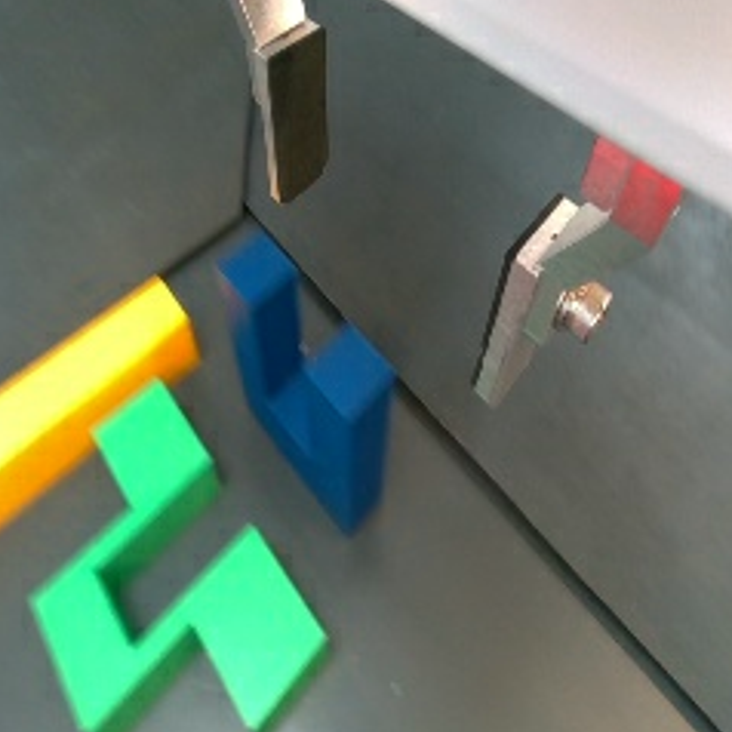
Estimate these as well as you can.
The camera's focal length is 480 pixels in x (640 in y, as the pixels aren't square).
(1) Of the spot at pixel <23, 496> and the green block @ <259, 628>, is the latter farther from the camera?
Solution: nope
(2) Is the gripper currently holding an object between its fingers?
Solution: No, there is nothing held between the gripper's fingers.
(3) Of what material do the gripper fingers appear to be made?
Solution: The gripper fingers appear to be made largely of metal, with darker pads on their faces.
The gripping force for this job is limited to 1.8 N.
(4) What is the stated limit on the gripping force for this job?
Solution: The gripping force is limited to 1.8 N.
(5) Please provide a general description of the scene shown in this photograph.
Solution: Several brightly coloured, angular pieces rest on a dark grey surface near the corner of two dark walls. One is yellow-orange, one is green and one is blue. Two gripper fingers extend into view from above.
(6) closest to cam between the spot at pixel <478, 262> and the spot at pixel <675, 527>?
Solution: the spot at pixel <675, 527>
